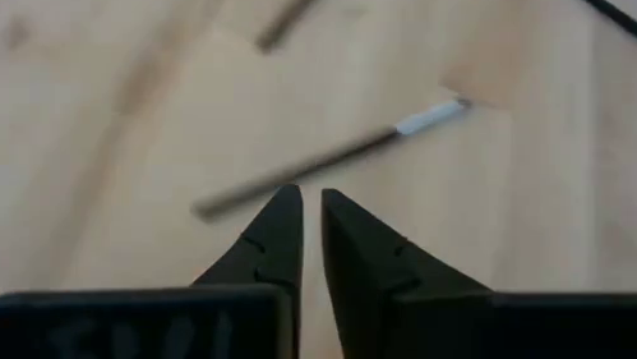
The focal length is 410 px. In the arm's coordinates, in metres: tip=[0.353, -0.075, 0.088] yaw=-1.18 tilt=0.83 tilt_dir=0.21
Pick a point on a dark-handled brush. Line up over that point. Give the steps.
Dark-handled brush: at (636, 28)
Where the gripper would land: (269, 254)
Gap right in the image ≈ 0.237 m
Gap up in the image ≈ 0.148 m
Image right, in the arm's axes = (cos(yaw), sin(yaw)) = (cos(-1.18), sin(-1.18)) = (0.381, -0.925)
Image up, in the arm's axes = (-sin(yaw), cos(yaw)) = (0.925, 0.381)
Move = gap right × image right + gap up × image up = 0.237 × (0.381, -0.925) + 0.148 × (0.925, 0.381) = (0.227, -0.163) m
Target = tip + move = (0.353, -0.075) + (0.227, -0.163) = (0.580, -0.238) m
Length of the move = √(0.227² + (-0.163)²) = 0.279 m
Already lined up (within 0.02 m)? 0.279 ≥ 0.02, so no
